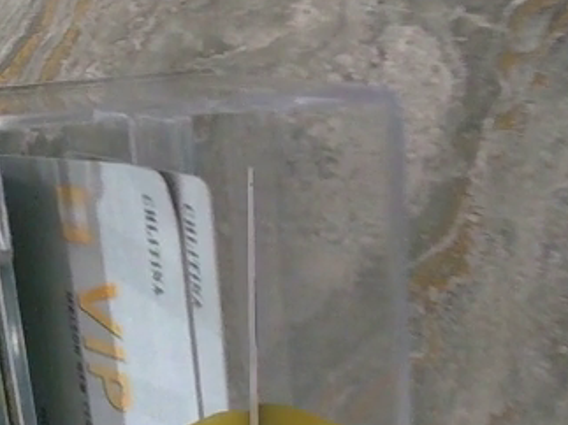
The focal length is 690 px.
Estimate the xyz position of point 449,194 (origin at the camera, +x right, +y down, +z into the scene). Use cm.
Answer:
(4.2, -0.5, 18.1)

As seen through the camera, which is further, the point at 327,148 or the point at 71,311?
the point at 327,148

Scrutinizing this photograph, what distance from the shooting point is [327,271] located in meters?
0.180

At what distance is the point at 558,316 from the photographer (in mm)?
195

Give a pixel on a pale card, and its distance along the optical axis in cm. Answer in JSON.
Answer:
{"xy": [122, 355], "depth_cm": 12.9}

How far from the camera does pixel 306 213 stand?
176 millimetres

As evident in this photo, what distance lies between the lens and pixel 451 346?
192mm

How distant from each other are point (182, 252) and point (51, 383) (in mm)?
56

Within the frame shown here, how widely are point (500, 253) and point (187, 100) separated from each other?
93 mm

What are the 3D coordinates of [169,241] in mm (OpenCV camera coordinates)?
(-19, 5, 114)

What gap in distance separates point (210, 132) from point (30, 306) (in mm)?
58

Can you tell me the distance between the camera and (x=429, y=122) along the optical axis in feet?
0.575

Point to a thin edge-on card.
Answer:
(250, 276)

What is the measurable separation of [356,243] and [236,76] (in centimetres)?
5.3

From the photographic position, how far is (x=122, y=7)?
0.513ft

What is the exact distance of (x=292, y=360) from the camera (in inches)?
7.28

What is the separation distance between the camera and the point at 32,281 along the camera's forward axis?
142mm

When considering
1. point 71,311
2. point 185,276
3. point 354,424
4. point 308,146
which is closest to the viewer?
point 185,276

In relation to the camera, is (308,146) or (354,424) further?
(354,424)
